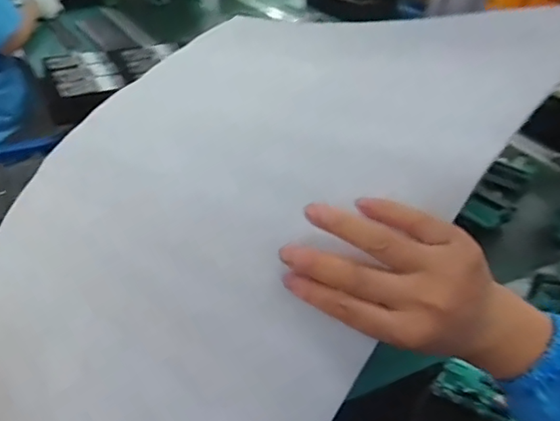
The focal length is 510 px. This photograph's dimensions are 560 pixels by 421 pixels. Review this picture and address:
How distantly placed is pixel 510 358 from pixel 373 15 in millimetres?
1716

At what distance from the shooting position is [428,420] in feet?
1.80

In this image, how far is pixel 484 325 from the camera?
1.119ft

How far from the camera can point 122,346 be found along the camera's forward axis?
380mm

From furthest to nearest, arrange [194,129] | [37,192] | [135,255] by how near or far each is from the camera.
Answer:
[37,192], [194,129], [135,255]

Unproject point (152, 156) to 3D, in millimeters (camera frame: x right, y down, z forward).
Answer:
(-121, -50, 473)

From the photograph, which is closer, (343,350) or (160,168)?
(343,350)

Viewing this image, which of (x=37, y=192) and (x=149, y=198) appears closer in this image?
(x=149, y=198)

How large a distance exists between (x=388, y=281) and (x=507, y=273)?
658mm

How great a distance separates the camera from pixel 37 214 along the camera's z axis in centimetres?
51.0

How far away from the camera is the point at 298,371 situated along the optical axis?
1.115ft

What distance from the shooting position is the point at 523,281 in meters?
0.72

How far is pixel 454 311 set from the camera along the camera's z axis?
321mm

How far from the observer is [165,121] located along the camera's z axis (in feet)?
1.61

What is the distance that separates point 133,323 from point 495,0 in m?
2.43

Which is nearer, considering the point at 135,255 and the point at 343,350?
the point at 343,350

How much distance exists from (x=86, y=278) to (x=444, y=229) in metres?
0.29

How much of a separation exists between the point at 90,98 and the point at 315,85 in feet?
2.38

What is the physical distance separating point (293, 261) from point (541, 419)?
0.19 meters

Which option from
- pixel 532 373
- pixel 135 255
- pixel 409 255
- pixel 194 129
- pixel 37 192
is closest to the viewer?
pixel 409 255

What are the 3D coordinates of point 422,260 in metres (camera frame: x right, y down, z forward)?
(0.080, 0.032, 0.321)

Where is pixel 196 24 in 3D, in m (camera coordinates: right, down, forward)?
(-0.327, -0.687, 1.990)

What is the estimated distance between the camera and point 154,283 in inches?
15.54
